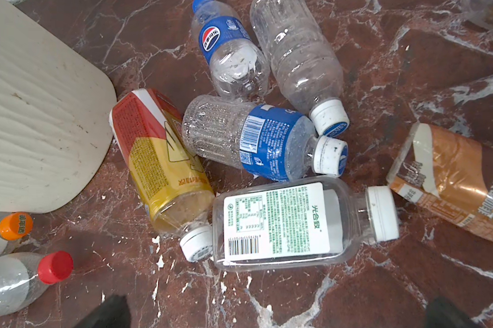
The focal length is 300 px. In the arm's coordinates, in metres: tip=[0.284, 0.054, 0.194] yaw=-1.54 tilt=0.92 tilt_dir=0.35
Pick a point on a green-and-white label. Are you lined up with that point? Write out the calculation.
Green-and-white label: pixel (275, 222)
Where the gripper would land, going straight down: (351, 282)
Offset right in the picture: about -0.054 m
Offset up in the picture: about 0.045 m
Picture right, in the arm's axes = (cos(yaw), sin(yaw)) = (cos(-1.54), sin(-1.54)) = (0.031, -1.000)
Picture up, in the arm's axes = (-sin(yaw), cos(yaw)) = (1.000, 0.031)
Move = offset right * picture right + offset up * picture up = -0.054 * (0.031, -1.000) + 0.045 * (1.000, 0.031) = (0.043, 0.055) m
New position = tip + move = (0.284, 0.054) + (0.043, 0.055) = (0.327, 0.109) m
Length of the move = sqrt(0.043^2 + 0.055^2) = 0.070 m
Lined up (within 0.02 m)? 0.070 >= 0.02, so no
